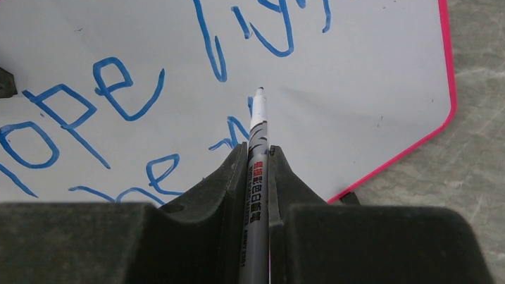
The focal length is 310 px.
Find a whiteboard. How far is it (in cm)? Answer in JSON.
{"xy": [139, 34], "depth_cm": 16.3}
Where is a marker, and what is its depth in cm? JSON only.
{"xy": [253, 271], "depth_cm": 8.1}
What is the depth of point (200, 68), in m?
0.185
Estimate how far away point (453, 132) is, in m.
0.315
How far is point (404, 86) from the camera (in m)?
0.251
